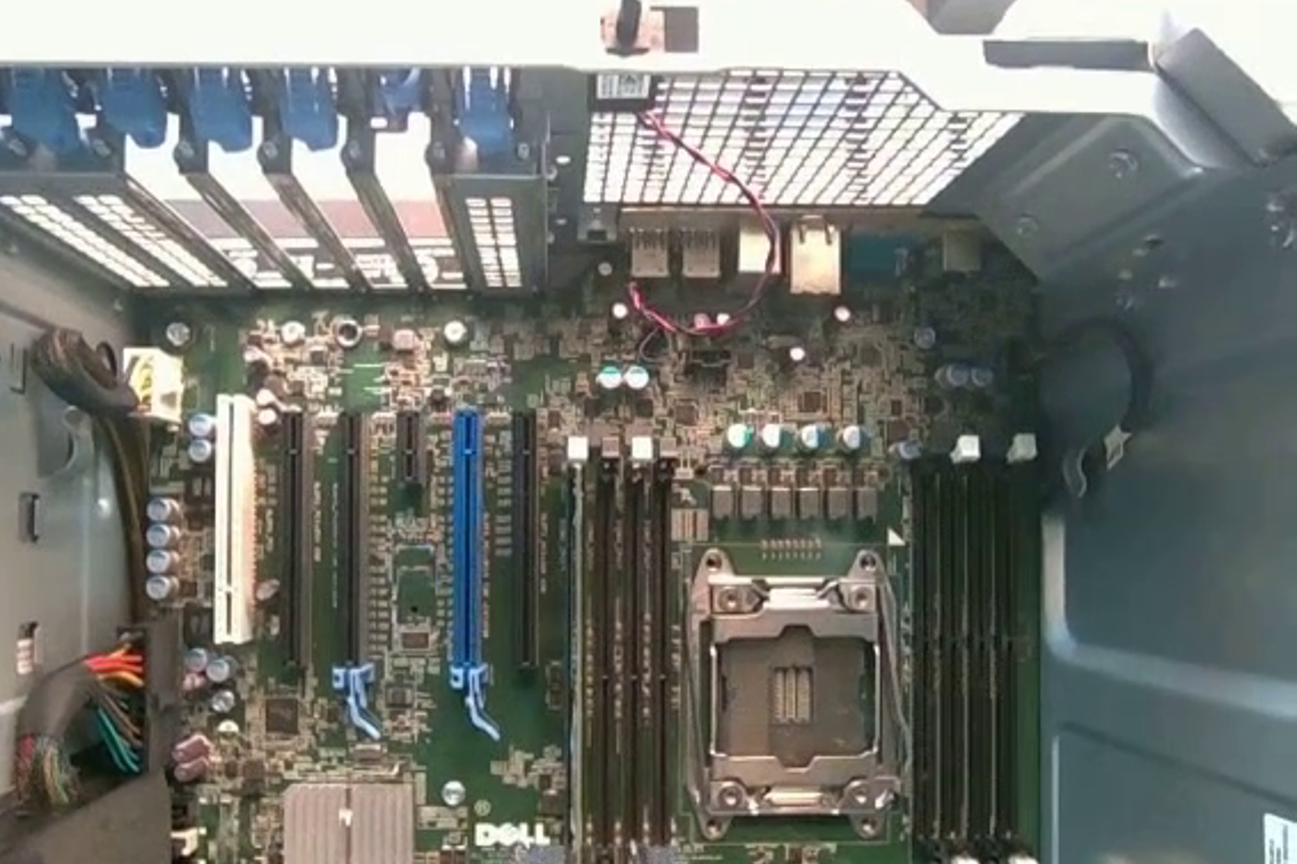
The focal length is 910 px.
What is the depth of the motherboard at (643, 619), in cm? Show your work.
Real size ≈ 30.7 cm
Opposite edges: (183, 625), (1035, 615)
Apparent size = √((1035 − 183)² + (625 − 615)²) = 852 px
Depth = focal length × real size ÷ apparent size = 910 × 30.7 ÷ 852 = 32.8 cm
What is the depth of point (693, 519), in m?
0.326
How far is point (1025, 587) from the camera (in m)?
0.328
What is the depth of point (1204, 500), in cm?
25.0
